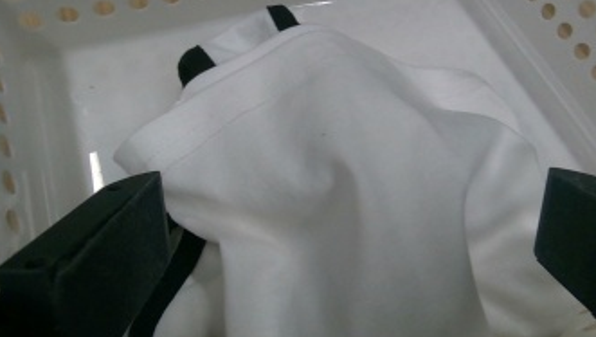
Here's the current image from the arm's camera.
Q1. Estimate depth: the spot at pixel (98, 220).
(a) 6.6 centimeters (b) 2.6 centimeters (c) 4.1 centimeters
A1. (a)

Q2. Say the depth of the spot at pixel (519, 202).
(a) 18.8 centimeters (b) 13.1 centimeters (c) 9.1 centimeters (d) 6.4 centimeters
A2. (b)

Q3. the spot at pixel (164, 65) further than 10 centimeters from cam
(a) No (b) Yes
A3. (b)

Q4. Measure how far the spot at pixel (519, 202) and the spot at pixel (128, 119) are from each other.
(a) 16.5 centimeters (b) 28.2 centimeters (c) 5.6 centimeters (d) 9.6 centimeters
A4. (a)

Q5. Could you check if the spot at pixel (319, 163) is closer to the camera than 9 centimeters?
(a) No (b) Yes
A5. (a)

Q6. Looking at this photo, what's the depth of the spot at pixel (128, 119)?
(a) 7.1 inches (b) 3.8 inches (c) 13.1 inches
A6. (a)

